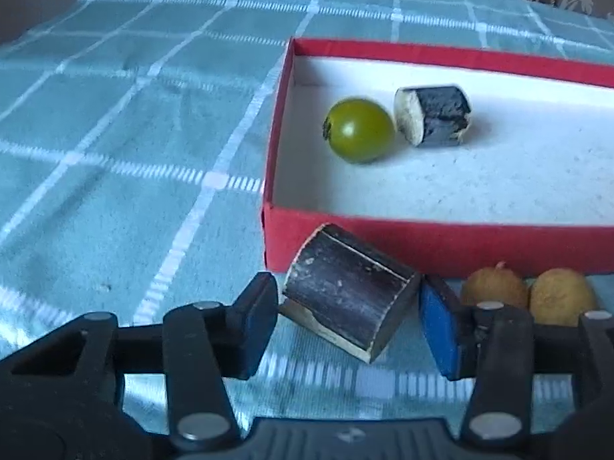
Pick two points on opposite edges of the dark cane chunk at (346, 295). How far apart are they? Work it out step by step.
Actual span ≈ 3.1 cm
Edges: (322, 338), (374, 248)
Span in pixels = √((374 − 322)² + (338 − 248)²) = 104 px
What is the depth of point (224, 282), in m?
0.189
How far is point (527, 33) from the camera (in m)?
0.503
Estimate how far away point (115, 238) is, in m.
0.202
